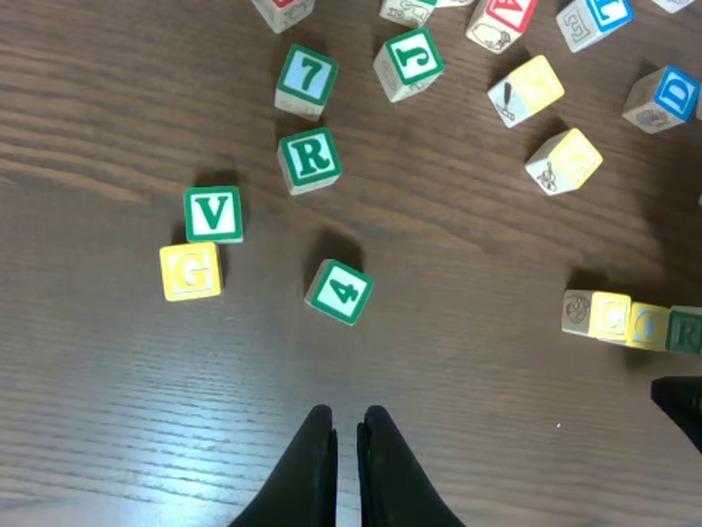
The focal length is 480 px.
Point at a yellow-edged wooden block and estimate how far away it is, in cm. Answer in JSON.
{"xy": [648, 330], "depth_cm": 31.8}
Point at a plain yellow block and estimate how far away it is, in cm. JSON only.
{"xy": [189, 261], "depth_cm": 26.4}
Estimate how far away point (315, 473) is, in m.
0.07
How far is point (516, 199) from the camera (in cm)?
33.5
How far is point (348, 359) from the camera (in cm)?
31.1
